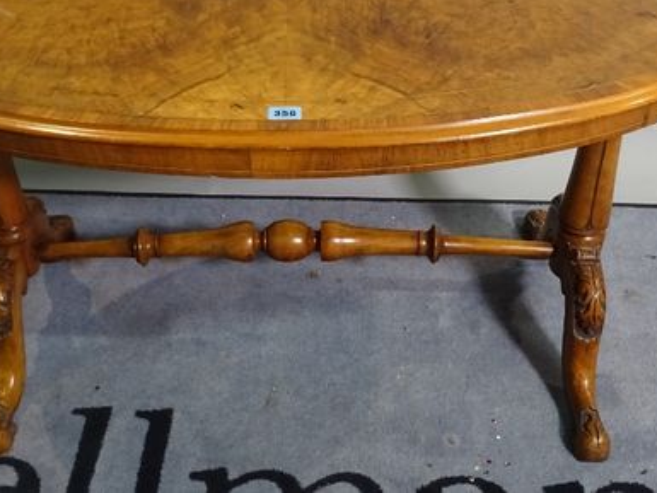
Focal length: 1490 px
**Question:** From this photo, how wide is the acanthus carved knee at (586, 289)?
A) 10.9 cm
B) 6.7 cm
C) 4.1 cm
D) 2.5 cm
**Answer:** C)

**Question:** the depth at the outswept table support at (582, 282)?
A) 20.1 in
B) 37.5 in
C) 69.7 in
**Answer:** C)

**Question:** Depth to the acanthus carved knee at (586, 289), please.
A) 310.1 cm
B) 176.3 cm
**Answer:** B)

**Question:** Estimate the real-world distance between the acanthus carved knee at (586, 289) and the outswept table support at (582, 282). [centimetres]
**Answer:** 1.1 cm

